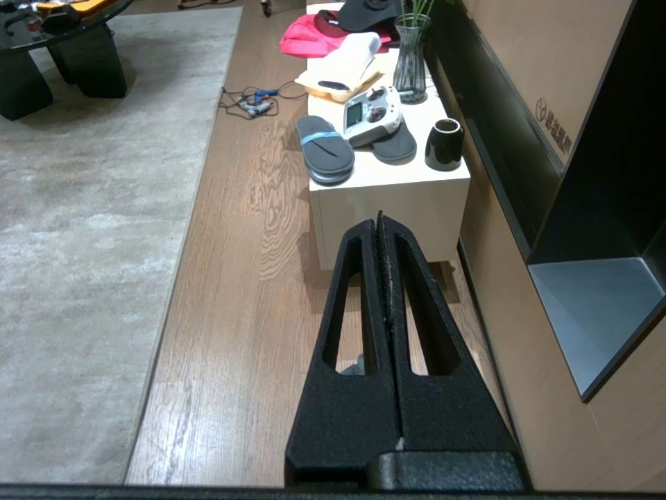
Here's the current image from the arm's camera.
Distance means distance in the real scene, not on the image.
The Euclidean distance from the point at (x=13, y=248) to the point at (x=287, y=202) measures 0.95 meters.
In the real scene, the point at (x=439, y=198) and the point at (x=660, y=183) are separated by 0.45 meters, point to point.
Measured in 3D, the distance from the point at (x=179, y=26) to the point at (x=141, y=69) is 0.54 meters.
